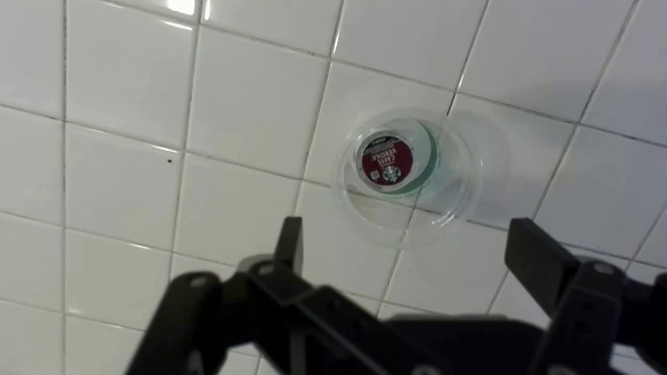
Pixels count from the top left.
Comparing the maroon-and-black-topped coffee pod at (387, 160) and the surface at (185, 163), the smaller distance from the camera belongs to the maroon-and-black-topped coffee pod at (387, 160).
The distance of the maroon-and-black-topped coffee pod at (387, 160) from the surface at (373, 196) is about 72 millimeters.
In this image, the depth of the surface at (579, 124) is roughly 337 millimeters.
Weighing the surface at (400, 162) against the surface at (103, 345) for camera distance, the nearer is the surface at (400, 162).
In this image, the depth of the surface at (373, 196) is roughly 368 millimeters.
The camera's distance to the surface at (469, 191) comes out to 363 millimeters.
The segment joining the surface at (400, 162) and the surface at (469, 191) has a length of 99 millimeters.
